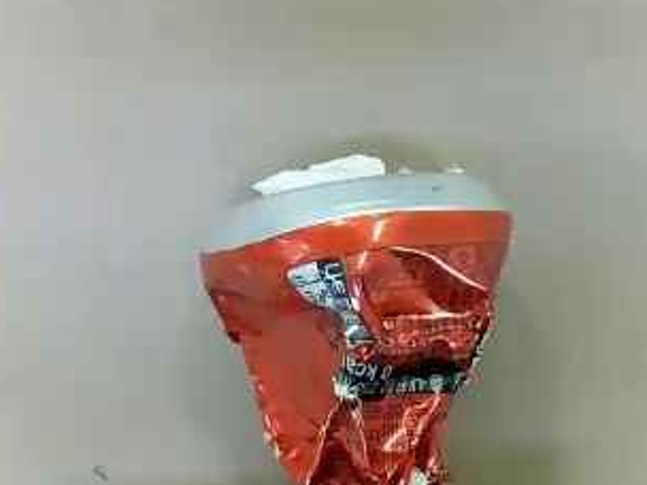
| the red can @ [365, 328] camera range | 10.6cm |
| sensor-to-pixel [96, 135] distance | 14.9cm |
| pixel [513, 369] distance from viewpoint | 15.8cm |
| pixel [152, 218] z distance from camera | 15.2cm |
